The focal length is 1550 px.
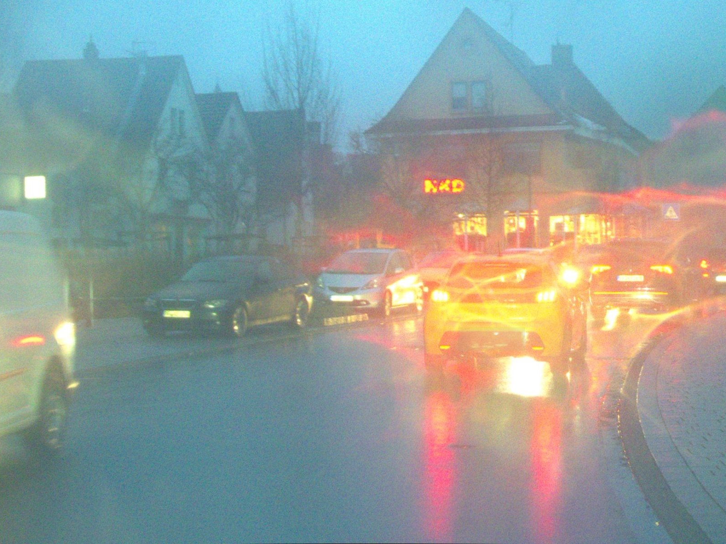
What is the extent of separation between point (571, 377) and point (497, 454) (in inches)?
47.0

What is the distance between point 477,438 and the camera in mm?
17633

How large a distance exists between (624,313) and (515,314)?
13.1m

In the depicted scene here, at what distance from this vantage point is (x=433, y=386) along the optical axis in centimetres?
1758

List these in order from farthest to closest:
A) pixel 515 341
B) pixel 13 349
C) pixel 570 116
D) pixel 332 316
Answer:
pixel 570 116
pixel 332 316
pixel 515 341
pixel 13 349

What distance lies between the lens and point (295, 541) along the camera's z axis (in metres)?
7.98

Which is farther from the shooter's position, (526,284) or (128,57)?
(128,57)

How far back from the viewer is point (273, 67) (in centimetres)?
3241

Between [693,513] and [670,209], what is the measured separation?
59.4m

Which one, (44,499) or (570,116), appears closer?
(44,499)

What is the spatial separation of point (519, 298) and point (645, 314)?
1300 cm

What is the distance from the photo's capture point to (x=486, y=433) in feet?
57.8

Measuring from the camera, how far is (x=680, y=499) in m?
9.38

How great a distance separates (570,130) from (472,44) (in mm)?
6453

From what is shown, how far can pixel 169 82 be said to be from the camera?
73530 mm

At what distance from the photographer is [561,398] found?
17480 mm

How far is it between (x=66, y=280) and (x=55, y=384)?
979 millimetres

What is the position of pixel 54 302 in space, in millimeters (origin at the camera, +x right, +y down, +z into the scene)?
(-2261, 223, 11404)

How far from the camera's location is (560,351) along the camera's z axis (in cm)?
1751

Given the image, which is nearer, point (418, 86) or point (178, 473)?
point (178, 473)

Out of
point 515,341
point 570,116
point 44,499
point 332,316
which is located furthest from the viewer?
point 570,116

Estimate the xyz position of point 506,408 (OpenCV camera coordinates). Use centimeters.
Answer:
(161, 153, 1755)

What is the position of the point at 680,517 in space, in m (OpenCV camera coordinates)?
(1.79, 1.37, 8.76)
